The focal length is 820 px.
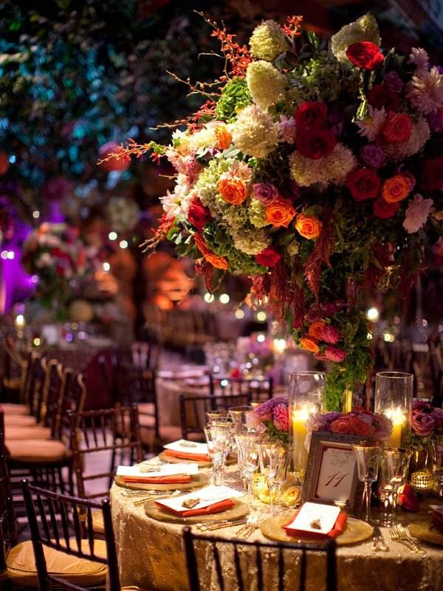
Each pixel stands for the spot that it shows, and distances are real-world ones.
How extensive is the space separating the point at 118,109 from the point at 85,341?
3.09 metres

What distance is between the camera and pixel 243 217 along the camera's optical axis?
2994mm

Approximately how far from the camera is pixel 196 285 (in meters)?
3.81

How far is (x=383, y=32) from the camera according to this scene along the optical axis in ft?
14.3

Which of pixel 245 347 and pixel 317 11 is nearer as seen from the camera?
pixel 317 11

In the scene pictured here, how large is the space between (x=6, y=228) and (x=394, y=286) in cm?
600

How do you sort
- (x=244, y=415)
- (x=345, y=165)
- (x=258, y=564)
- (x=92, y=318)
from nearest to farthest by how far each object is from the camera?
(x=258, y=564)
(x=345, y=165)
(x=244, y=415)
(x=92, y=318)

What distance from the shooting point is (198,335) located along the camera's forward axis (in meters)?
13.1

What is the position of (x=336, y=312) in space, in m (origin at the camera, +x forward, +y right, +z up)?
(3.17, 0.44, -0.07)

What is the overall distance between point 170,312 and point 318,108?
11410mm

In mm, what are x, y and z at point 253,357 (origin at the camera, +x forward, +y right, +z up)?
(6746, 264, -506)

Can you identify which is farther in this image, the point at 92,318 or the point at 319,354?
the point at 92,318

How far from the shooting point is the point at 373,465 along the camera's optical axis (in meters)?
2.70

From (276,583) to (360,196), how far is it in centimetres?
129

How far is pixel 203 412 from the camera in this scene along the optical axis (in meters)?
6.14

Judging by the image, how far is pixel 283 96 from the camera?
9.49ft

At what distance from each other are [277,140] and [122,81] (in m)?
4.96

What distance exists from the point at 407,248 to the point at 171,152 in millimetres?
1007

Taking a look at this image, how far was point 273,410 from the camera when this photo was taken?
3.34m

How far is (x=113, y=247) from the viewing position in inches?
455

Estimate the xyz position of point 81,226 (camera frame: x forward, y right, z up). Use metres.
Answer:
(12.03, -2.05, 1.01)

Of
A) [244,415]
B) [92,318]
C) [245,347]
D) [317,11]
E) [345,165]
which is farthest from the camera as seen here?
[92,318]

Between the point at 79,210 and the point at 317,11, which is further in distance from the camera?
the point at 79,210
